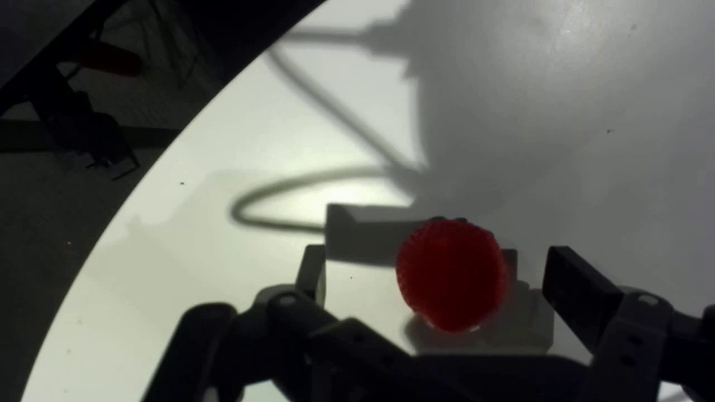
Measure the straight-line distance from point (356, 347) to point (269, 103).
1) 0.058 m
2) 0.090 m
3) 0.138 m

3) 0.138 m

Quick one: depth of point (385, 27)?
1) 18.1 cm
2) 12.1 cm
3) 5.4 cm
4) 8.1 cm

1) 18.1 cm

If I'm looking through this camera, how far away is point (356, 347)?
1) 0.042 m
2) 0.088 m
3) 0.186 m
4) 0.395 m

2) 0.088 m

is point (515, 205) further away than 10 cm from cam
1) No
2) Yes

2) Yes

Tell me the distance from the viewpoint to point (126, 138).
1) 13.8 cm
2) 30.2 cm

2) 30.2 cm

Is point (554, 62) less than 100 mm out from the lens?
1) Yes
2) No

2) No

